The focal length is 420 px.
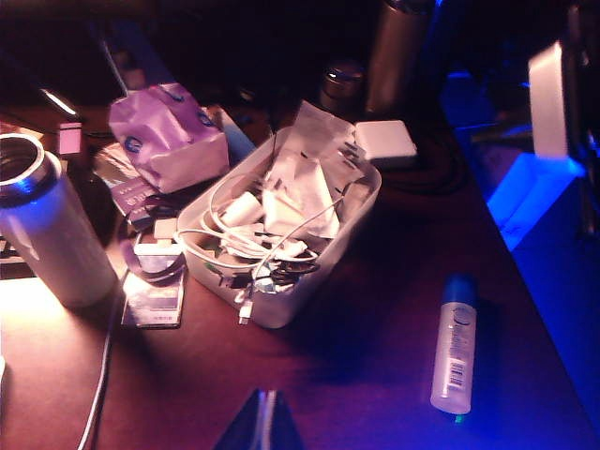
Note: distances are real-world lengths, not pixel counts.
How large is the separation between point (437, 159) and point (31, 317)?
1.898ft

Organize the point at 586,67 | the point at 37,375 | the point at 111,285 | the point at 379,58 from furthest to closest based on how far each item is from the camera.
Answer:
the point at 379,58 → the point at 111,285 → the point at 37,375 → the point at 586,67

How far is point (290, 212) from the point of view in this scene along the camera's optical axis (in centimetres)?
49.0

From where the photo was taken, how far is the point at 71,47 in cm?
72.9

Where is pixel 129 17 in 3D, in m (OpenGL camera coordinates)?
(-0.238, 0.279, -0.571)

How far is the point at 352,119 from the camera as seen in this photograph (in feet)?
2.272

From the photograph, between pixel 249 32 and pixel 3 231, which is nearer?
pixel 3 231

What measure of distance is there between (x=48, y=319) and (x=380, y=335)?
0.366 metres

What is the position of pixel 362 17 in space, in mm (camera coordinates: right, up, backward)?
(113, 436, -893)

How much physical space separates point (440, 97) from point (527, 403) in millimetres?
527

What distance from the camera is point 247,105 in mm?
690

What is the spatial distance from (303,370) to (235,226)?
6.89 inches

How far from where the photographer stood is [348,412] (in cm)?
43.6

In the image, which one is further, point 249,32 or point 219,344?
point 249,32

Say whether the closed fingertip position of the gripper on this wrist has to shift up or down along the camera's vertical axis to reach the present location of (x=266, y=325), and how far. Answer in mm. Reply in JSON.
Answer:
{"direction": "down", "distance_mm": 74}

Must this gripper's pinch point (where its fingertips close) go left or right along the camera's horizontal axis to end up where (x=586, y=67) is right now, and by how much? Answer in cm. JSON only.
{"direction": "right", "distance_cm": 16.9}

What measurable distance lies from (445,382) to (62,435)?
0.372 m

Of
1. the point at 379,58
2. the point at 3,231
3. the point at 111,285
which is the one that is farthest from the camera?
the point at 379,58

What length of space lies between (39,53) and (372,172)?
23.77 inches

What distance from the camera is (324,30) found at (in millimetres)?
847

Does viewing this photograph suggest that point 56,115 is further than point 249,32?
No

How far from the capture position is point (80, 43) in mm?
731

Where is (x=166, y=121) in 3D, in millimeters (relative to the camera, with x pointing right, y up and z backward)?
(-174, 129, -524)

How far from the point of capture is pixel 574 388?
47.3 centimetres

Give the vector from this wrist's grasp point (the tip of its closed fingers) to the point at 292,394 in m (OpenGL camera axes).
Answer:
(-0.006, -0.136, -0.346)

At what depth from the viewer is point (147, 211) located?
546mm

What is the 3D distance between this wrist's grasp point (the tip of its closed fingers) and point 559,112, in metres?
0.248
